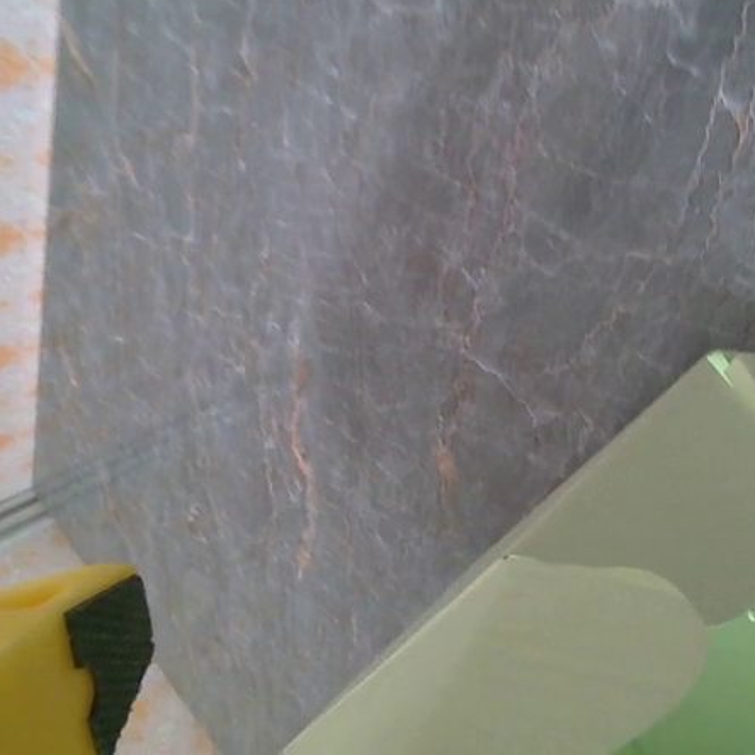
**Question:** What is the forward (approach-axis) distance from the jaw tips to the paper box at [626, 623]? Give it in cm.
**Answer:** about 1.4 centimetres

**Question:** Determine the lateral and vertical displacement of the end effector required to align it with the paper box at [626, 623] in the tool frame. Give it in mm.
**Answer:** right: 27 millimetres; down: 23 millimetres

